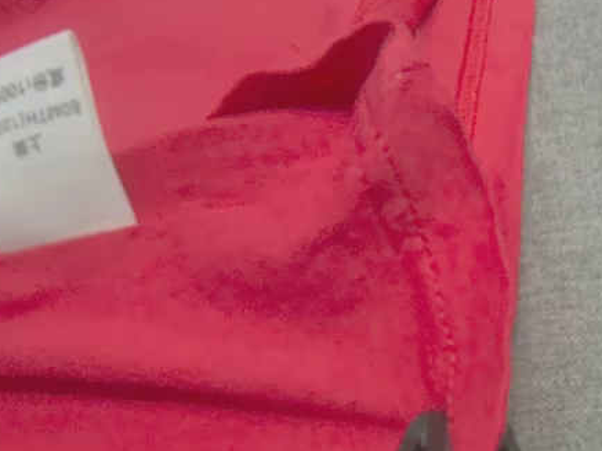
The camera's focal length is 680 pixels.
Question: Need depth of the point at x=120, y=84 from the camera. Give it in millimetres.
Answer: 201

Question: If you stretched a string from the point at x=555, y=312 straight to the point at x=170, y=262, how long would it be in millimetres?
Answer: 73

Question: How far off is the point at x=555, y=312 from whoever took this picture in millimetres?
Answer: 109

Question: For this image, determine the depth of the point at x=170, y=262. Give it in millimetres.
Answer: 137

